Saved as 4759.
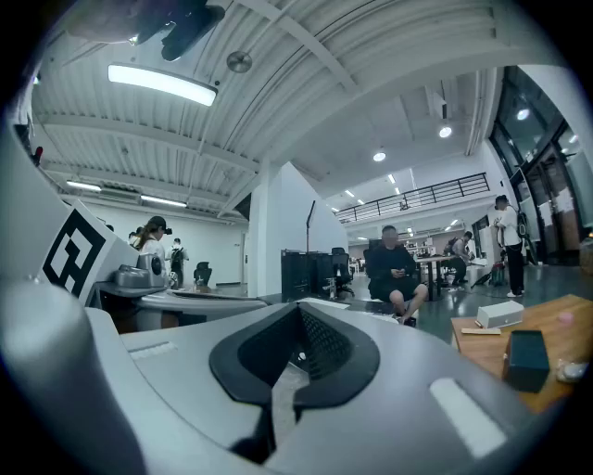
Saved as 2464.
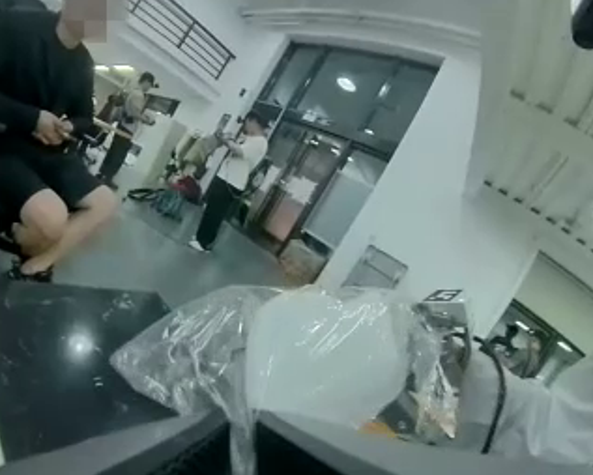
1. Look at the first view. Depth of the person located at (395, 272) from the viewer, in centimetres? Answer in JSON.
{"estimate_cm": 139}
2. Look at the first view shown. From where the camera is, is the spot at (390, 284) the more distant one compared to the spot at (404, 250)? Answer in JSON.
{"estimate": false}
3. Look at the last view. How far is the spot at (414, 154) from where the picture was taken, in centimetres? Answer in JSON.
{"estimate_cm": 411}
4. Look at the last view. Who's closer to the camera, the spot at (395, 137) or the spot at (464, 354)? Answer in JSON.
{"estimate": "spot at (464, 354)"}
